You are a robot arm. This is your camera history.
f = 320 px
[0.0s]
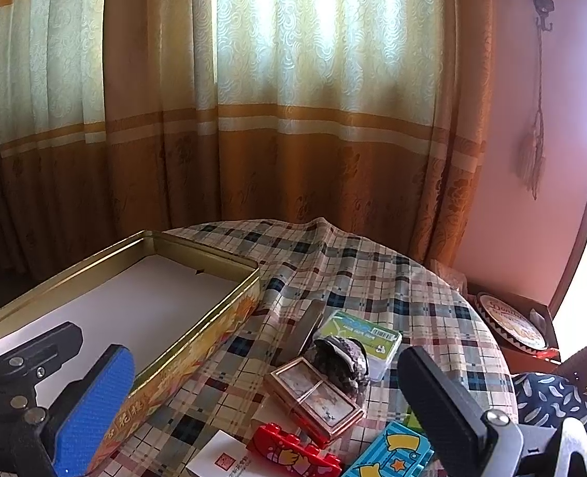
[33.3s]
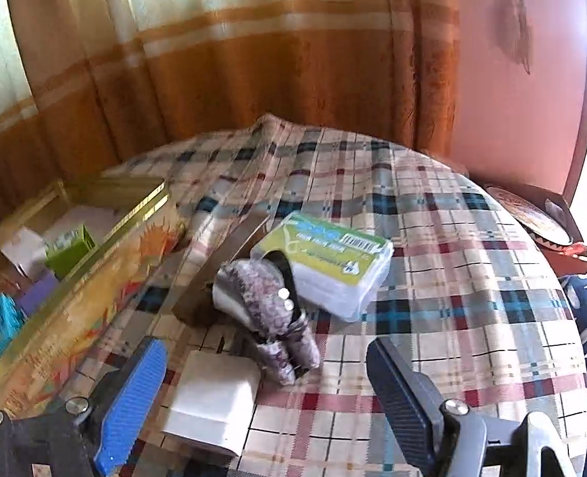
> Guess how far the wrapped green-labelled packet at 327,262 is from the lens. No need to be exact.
I'd estimate 18 centimeters.
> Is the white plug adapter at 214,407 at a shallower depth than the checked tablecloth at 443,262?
Yes.
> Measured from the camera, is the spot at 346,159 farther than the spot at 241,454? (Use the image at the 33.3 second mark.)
Yes.
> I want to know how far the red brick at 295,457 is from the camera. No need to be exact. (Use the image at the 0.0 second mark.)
It's roughly 17 centimeters from the lens.
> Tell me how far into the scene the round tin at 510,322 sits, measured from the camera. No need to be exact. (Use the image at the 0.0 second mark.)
Around 66 centimeters.
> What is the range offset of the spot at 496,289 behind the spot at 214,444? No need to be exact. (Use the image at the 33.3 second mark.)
Around 6 centimeters deeper.
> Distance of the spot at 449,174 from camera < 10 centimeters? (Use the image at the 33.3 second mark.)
No.
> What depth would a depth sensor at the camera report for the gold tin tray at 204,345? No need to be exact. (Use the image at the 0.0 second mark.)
Around 27 centimeters.
